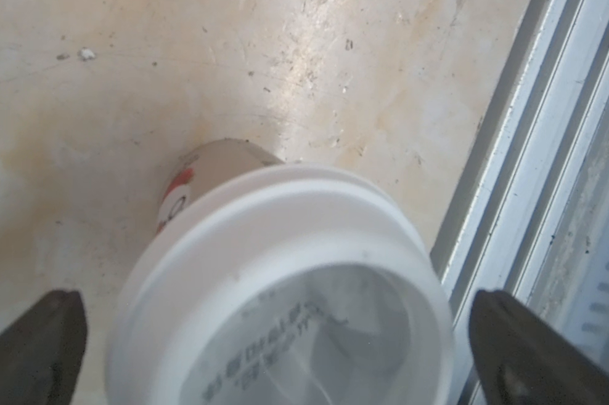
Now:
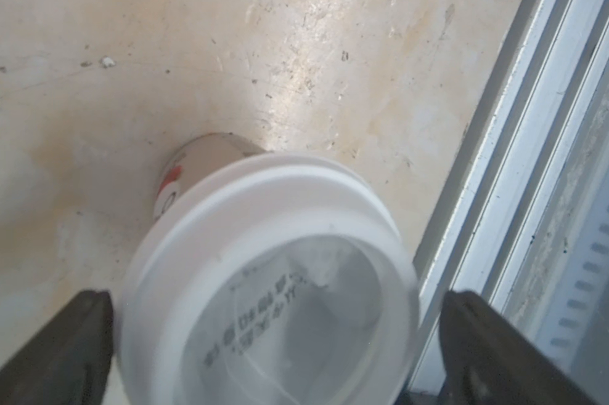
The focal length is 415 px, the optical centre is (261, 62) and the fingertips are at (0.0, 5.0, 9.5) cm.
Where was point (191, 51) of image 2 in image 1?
[180, 41]
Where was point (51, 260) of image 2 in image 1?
[29, 275]
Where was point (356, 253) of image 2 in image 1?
[384, 286]
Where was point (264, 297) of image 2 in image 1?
[275, 326]
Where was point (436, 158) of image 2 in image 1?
[449, 154]
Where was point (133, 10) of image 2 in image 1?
out of view
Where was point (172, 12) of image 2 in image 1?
out of view
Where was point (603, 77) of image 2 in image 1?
out of view
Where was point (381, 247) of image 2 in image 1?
[414, 280]
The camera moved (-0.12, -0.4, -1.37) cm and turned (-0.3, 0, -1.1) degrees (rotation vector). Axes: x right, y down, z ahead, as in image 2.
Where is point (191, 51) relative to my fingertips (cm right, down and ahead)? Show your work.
In image 1: (180, 41)
Lens distortion: small
Without the rotation = (180, 41) rotated by (0.3, 0, 1.1) degrees = (180, 37)
Disparity in y = 37 − 51 = -14 px
Pixels from centre = 37 − 62 = -25 px
Depth = (focal length × move down − pixels from centre × move ahead) ÷ disparity = (415 × (-0.4) − (-25) × (-1.37)) ÷ (-14) = (-166 − 34.25) ÷ (-14) = -200.25 ÷ (-14) = 14.3 cm
Right of the camera = (x − centre x) × depth ÷ focal length = (191 − 261) × 14.3 ÷ 415 = -2.4 cm
Down from the camera = (y − centre y) × depth ÷ focal length = (51 − 62) × 14.3 ÷ 415 = -0.4 cm
From the fingertips = (right, down, depth) − fingertips = (-2.4, -0.4, 14.3) − (0.0, 5.0, 9.5) = (-2.4, -5.4, 4.8) cm
If I closed now, would that point be between the fingertips? no
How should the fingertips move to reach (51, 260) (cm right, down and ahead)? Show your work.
In image 1: (29, 275)
Lens distortion: small
Without the rotation = (29, 275) rotated by (0.3, 0, 1.1) degrees = (26, 268)
Disparity in x = 26 − 51 = -25 px
Pixels from centre = 26 − 261 = -235 px
Depth = (focal length × move right − pixels from centre × move ahead) ÷ disparity = (415 × (-0.12) − (-235) × (-1.37)) ÷ (-25) = (-49.8 − 321.95) ÷ (-25) = -371.75 ÷ (-25) = 14.9 cm
Right of the camera ≈ -7.6 cm
Down from the camera ≈ 6.7 cm
From the fingertips = (right, down, depth) − fingertips = (-7.6, 6.7, 14.9) − (0.0, 5.0, 9.5) = (-7.6, 1.7, 5.4) cm
If I closed now, would that point be between the fingertips? no
